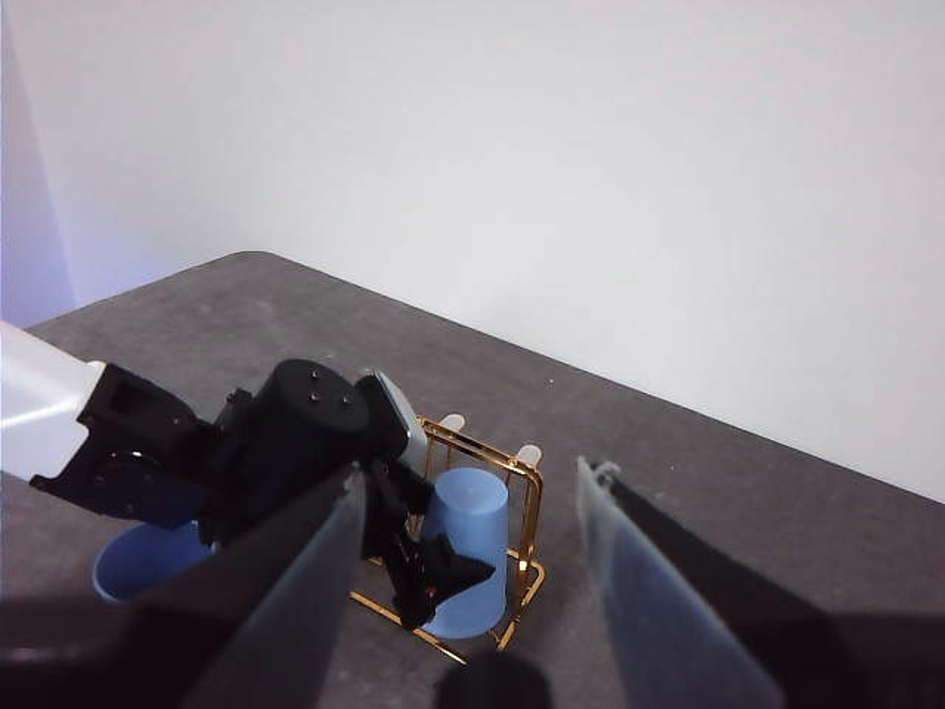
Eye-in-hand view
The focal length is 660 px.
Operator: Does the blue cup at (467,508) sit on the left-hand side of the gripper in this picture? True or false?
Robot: True.
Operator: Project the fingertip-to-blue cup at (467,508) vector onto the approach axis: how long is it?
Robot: 30.1 cm.
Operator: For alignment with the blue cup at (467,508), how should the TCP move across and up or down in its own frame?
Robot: 1.2 cm to the left / 20.6 cm down.
